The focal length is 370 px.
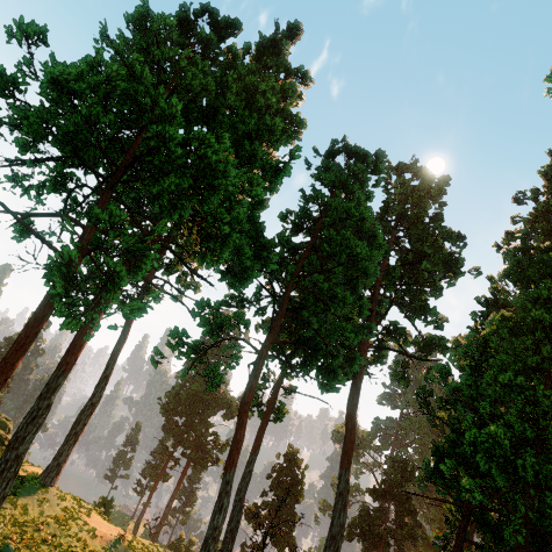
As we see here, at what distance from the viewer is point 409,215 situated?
122 ft

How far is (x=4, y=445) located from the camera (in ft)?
92.0

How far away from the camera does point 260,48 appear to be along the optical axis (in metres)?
22.0

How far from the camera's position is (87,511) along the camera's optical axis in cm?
2360

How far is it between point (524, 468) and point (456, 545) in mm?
9524

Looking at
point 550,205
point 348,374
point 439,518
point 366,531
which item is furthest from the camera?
point 439,518

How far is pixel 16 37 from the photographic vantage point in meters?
8.70

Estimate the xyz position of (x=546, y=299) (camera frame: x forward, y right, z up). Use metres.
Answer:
(17.56, 11.88, -0.94)

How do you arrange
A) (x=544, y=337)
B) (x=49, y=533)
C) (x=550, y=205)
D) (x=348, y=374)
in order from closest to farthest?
(x=544, y=337) < (x=49, y=533) < (x=348, y=374) < (x=550, y=205)

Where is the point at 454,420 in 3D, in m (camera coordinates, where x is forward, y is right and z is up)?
(22.55, 10.06, -8.10)

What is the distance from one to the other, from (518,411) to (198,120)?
18640mm

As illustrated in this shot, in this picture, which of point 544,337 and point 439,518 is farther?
point 439,518

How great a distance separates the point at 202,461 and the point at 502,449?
54702 mm

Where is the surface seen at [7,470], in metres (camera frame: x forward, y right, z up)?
(12.37, -9.19, -6.59)

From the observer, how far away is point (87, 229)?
465 inches

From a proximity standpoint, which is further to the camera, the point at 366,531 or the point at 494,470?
the point at 366,531

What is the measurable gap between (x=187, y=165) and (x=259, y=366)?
11056mm

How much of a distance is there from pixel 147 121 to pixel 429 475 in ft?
71.1

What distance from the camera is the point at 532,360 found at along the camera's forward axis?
16.7 meters

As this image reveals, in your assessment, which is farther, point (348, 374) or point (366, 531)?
point (366, 531)

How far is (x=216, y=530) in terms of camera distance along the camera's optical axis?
16.9 metres

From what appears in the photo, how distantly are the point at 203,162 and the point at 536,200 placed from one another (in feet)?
112

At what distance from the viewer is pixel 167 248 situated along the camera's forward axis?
58.6 ft
